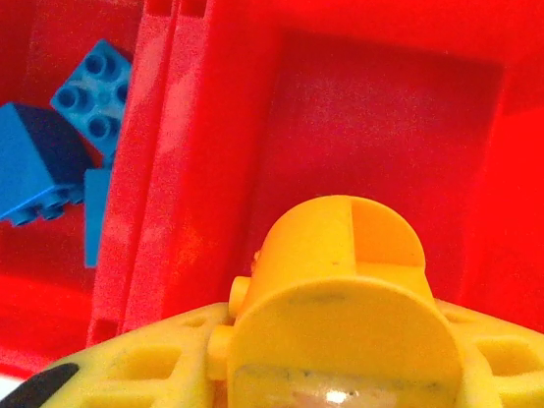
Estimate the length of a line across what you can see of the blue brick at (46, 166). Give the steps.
Physical size ≈ 4.8 cm
Opposite edges: (46, 109), (46, 218)
Size in pixels = 218 − 109 = 109 px
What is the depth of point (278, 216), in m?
0.17
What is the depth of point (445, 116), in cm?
16.8
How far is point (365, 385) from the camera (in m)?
0.06
